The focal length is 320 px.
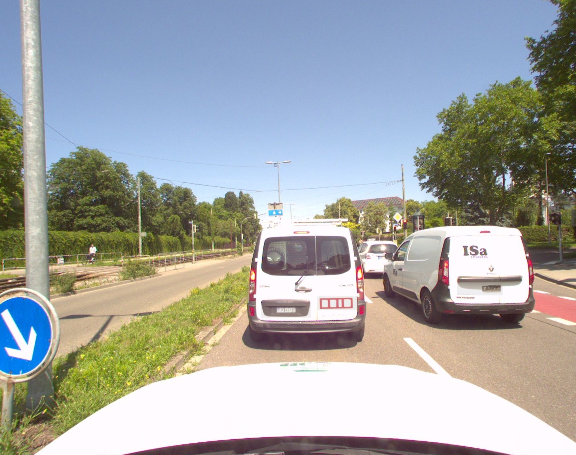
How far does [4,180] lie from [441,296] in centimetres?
3153

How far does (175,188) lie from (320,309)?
71.1m

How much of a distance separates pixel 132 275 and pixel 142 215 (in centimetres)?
3359

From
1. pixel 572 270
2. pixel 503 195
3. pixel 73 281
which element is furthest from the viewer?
pixel 503 195

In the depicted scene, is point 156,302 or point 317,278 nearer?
point 317,278

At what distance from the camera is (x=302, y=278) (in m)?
4.52

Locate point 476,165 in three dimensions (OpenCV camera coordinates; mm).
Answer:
(20831, -6750, 34901)

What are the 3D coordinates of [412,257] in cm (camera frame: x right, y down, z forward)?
(264, 63, 667)

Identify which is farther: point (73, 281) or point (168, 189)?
point (168, 189)

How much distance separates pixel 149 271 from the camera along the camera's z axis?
16280 millimetres

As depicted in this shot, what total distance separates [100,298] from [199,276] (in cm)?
580

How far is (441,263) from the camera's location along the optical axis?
17.2ft

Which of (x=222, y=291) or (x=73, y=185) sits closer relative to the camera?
(x=222, y=291)

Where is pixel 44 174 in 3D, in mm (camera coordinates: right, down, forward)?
(-33854, -7259, 46820)

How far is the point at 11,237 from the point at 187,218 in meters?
42.0

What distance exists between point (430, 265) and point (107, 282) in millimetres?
12781

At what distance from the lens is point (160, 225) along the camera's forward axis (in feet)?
180

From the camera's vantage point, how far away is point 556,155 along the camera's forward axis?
119 ft

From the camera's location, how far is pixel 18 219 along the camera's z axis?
2606cm

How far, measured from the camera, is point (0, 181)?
24.8 metres

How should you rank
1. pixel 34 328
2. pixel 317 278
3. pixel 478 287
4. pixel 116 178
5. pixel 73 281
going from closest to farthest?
pixel 317 278 < pixel 478 287 < pixel 34 328 < pixel 73 281 < pixel 116 178

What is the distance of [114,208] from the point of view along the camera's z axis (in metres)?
44.3

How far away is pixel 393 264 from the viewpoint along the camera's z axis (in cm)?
789
